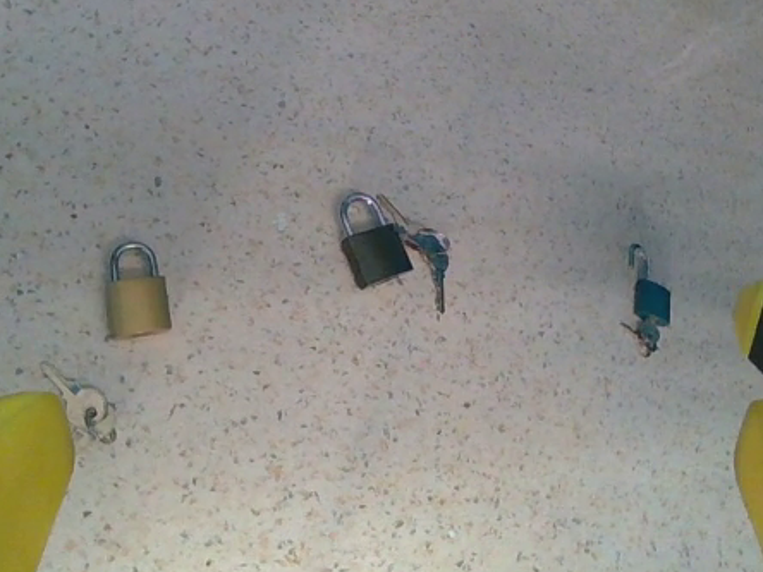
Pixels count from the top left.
1. Moving the dark padlock @ (375,249) toward the key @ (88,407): is that a move to the left or to the right in this view?
Left
2. Is the key located up or down from the dark padlock @ (375,249), as seen in the picture?
Down
3. Which vertical direction in the frame gets the brass padlock @ (138,308) over to the key?
Down
4. What horizontal direction, left or right, takes the dark padlock @ (375,249) to the brass padlock @ (138,308) in this picture?
Left
